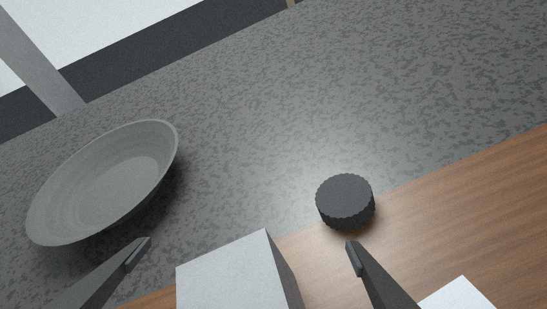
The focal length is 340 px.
Q: Are the jaws nearer the plate near (102, 183) or the cap near (345, 202)?
A: It's the cap.
Q: In the wrist camera image, what side-to-side and up-down translation aligns the tool tip with pixel (513, 176) in cm?
A: Go 14.3 cm to the right and 1.3 cm up.
Q: displacement to pixel (437, 180), fingertip origin, gripper axes
[cm]
A: 10.7 cm to the right, 0.7 cm up and 6.8 cm forward in the gripper frame.
Q: Left/right offset of pixel (321, 223) with respect to the end effector in cm?
A: 3.9 cm to the right, roughly.
